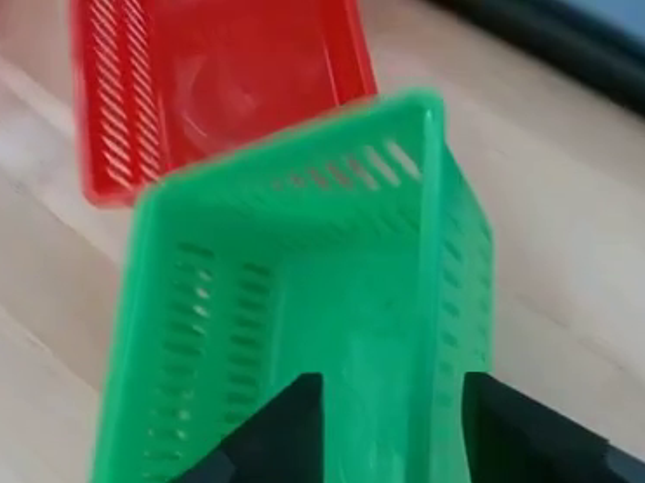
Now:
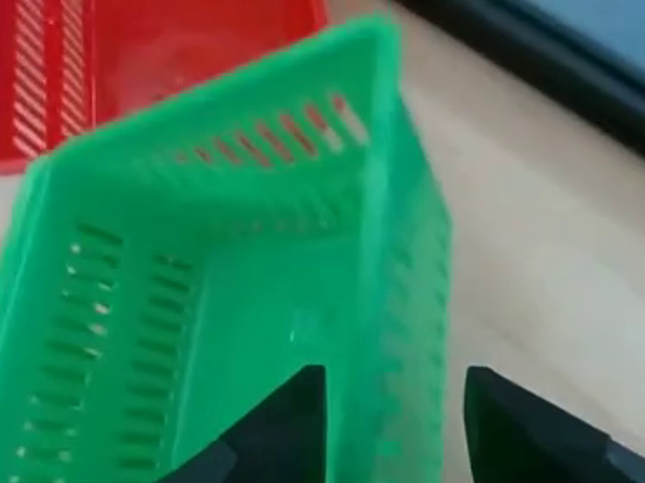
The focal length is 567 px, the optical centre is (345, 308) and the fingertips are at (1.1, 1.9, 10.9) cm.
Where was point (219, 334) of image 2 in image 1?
[290, 329]
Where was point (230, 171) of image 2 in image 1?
[303, 197]
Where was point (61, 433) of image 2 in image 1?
[178, 417]
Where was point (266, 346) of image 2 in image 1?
[336, 338]
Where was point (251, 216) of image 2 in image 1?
[320, 229]
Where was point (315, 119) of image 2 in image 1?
[374, 159]
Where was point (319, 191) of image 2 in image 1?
[378, 212]
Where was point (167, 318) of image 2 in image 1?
[254, 316]
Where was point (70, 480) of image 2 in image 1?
[185, 453]
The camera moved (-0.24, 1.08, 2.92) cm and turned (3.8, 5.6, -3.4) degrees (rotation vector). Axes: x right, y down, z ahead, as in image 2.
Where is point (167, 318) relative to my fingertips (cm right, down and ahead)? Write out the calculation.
In image 1: (254, 316)
Lens distortion: small
Corrected for the turn = (254, 316) rotated by (-3.8, -5.6, 3.4) degrees = (194, 347)
Disparity in y = 347 − 318 = 29 px
Pixels from centre = 347 − 308 = 39 px
Depth = (focal length × move down − pixels from centre × move ahead) / disparity = (567 × 1.08 − 39 × 2.92) / 29 = (612.36 − 113.88) / 29 = 498.48 / 29 = 17.2 cm
Right of the camera = (x − centre x) × depth / focal length = (167 − 345) × 17.2 / 567 = -5.4 cm
Down from the camera = (y − centre y) × depth / focal length = (318 − 308) × 17.2 / 567 = 0.3 cm
From the fingertips = (right, down, depth) − fingertips = (-5.4, 0.3, 17.2) − (1.1, 1.9, 10.9) = (-6.5, -1.6, 6.3) cm
Between the fingers? no
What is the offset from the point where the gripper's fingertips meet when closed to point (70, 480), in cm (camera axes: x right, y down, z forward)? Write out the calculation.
In image 1: (185, 453)
Lens distortion: small
Corrected for the turn = (185, 453) rotated by (-3.8, -5.6, 3.4) degrees = (109, 488)
Disparity in x = 109 − 70 = 39 px
Pixels from centre = 109 − 345 = -236 px
Depth = (focal length × move right − pixels from centre × move ahead) / disparity = (567 × (-0.24) − (-236) × 2.92) / 39 = (-136.08 − (-689.12)) / 39 = 553.04 / 39 = 14.2 cm
Right of the camera = (x − centre x) × depth / focal length = (70 − 345) × 14.2 / 567 = -6.9 cm
Down from the camera = (y − centre y) × depth / focal length = (480 − 308) × 14.2 / 567 = 4.3 cm
From the fingertips = (right, down, depth) − fingertips = (-6.9, 4.3, 14.2) − (1.1, 1.9, 10.9) = (-8.0, 2.4, 3.3) cm
Between the fingers? no
